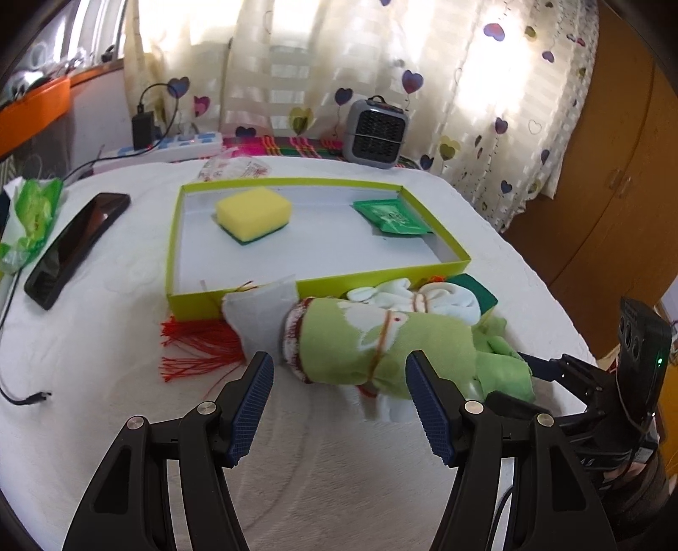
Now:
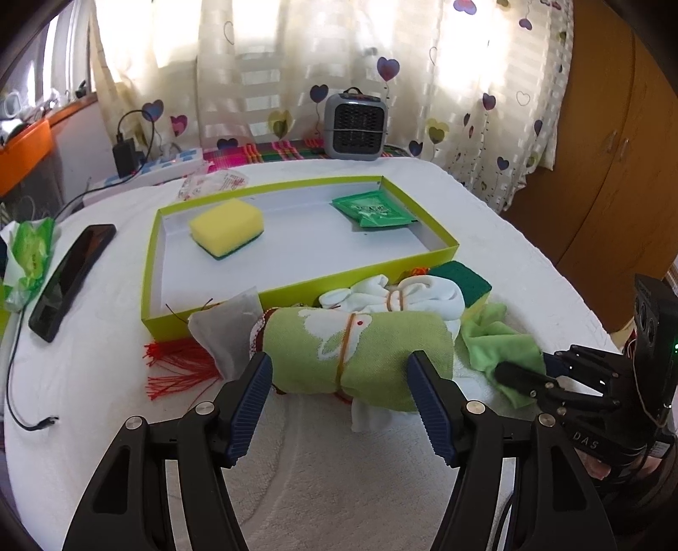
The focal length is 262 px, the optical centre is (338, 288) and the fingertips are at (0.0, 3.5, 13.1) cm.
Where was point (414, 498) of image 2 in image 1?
[429, 488]
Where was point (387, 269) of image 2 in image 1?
[408, 274]
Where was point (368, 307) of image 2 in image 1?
[395, 306]
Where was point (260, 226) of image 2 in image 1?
[287, 218]
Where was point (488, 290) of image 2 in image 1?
[495, 303]
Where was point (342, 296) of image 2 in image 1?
[369, 294]
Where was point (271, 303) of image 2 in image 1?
[305, 293]
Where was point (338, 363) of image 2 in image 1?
[374, 355]
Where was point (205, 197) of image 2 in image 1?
[229, 181]
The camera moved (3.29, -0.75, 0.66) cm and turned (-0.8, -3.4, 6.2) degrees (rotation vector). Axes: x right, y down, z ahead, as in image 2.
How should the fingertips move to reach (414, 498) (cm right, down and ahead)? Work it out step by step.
Match in image 1: (429, 488)
Lens distortion: too large to triangulate
Depth ~ 11.7 cm
Right of the camera ~ 4.7 cm
Down from the camera ~ 12.9 cm
Offset = (right, down, depth) - fingertips = (4.7, 12.9, 11.7) - (0.0, 3.5, 13.1) = (4.7, 9.4, -1.4) cm
Would closing now pinch that exact spot? no
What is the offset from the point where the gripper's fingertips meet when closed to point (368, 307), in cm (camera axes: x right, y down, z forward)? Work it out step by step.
Match in image 1: (395, 306)
Lens distortion: small
With the camera's turn undone = (395, 306) rotated by (0.8, 3.4, -6.2) degrees = (413, 295)
Shift in x = 413 - 368 = 45 px
Pixels from centre = 413 - 338 = 75 px
Depth = (focal length * move right - pixels from centre * move ahead) / shift = (262 * 3.29 - 75 * 0.66) / 45 = (861.98 - 49.5) / 45 = 812.48 / 45 = 18.1 cm
Right of the camera = (x - centre x) * depth / focal length = (368 - 338) * 18.1 / 262 = 2.1 cm
Down from the camera = (y - centre y) * depth / focal length = (307 - 288) * 18.1 / 262 = 1.3 cm
Offset = (right, down, depth) - fingertips = (2.1, 1.3, 18.1) - (0.0, 3.5, 13.1) = (2.1, -2.2, 5.0) cm
Would closing now pinch that exact spot? no
